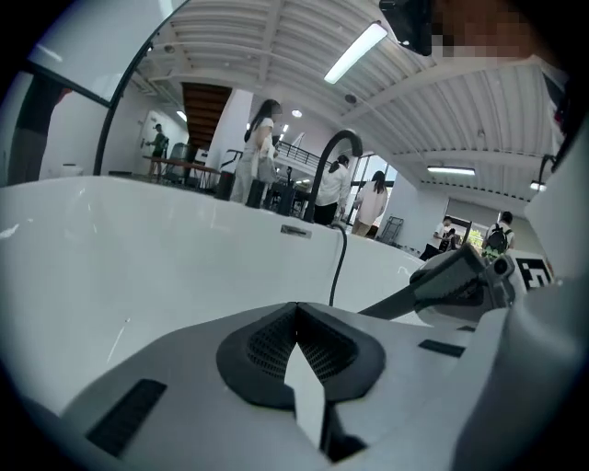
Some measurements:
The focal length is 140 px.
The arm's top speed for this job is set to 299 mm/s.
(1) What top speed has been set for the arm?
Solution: The arm's top speed is set to 299 mm/s.
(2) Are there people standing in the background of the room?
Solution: Yes, several people.
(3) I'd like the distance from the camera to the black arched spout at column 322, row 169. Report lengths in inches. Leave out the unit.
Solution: 17.8
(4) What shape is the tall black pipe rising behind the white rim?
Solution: A curved arch.
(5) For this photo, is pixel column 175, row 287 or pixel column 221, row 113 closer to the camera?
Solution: pixel column 175, row 287
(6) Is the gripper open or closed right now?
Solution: The gripper is closed, with its fingertips touching.
